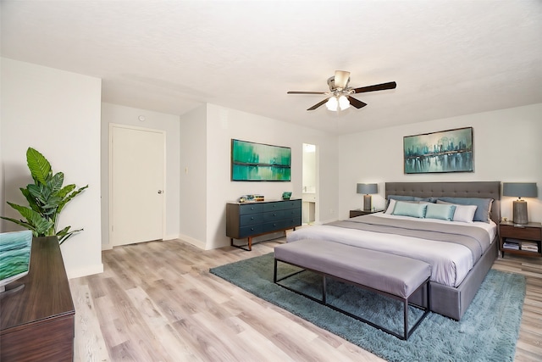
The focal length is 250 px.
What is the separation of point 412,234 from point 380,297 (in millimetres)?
946

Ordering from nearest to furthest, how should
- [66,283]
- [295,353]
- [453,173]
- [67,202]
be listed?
[66,283] → [295,353] → [67,202] → [453,173]

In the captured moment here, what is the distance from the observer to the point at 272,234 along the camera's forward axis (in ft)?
17.2

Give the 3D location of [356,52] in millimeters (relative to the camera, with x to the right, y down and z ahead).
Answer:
(856, -1282, 2467)

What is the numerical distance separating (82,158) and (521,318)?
481cm

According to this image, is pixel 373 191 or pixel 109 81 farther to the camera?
pixel 373 191

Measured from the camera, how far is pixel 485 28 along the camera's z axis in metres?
2.08

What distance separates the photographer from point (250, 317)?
7.09ft

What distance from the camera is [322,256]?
2377 millimetres

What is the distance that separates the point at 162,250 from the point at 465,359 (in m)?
4.03

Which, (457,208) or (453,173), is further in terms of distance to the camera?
(453,173)

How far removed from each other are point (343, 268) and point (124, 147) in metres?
4.15

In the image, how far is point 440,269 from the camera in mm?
2191

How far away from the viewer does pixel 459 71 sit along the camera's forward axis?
290 cm

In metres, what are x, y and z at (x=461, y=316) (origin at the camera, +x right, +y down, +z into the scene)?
(1.60, 1.14, 2.08)

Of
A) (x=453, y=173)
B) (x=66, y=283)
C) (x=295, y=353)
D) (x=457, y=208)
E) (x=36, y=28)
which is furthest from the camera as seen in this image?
(x=453, y=173)

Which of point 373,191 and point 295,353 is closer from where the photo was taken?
point 295,353

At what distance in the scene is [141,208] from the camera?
15.0 feet

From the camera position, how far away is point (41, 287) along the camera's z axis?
44.3 inches

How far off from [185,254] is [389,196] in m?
4.28

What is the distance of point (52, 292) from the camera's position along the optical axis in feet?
3.50

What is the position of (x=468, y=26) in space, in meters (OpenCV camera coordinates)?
(1.65, -1.28, 2.06)

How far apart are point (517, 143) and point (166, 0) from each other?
5569 mm
